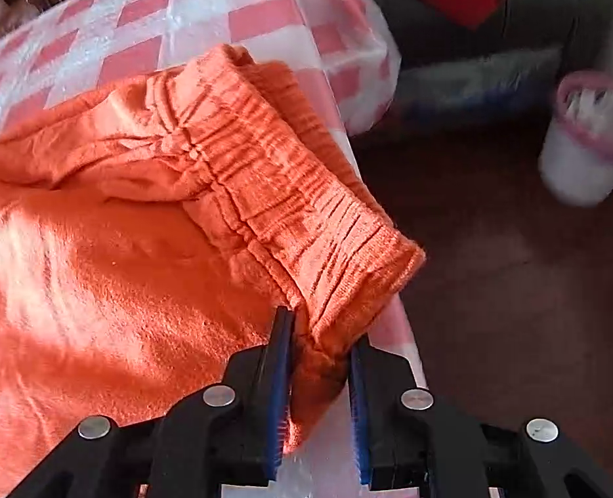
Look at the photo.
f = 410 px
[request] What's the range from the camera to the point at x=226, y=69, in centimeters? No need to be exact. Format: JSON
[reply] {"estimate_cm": 17}
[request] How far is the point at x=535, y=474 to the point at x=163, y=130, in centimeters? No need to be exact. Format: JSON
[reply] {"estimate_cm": 19}
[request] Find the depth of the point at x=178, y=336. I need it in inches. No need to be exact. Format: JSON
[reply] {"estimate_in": 6}
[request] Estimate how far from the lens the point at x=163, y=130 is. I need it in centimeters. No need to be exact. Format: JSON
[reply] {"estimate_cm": 18}
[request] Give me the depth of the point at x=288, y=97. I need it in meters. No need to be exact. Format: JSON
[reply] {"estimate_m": 0.16}
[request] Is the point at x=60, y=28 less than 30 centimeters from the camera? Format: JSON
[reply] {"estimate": false}
